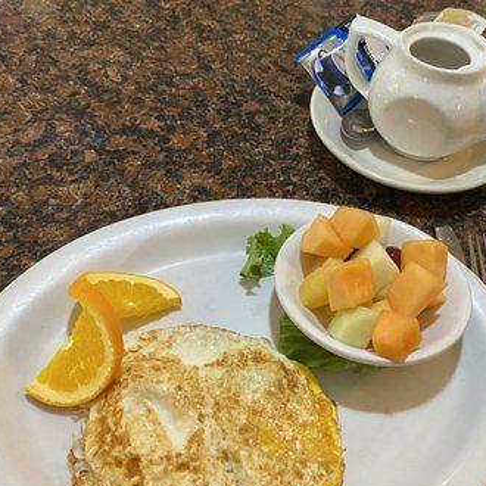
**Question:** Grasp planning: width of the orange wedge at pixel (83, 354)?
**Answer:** Approximately 33 mm

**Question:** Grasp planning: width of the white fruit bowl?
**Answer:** Approximately 115 mm

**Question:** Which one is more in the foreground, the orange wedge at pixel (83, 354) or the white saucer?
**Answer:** The orange wedge

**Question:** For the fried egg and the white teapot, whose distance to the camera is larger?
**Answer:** The white teapot

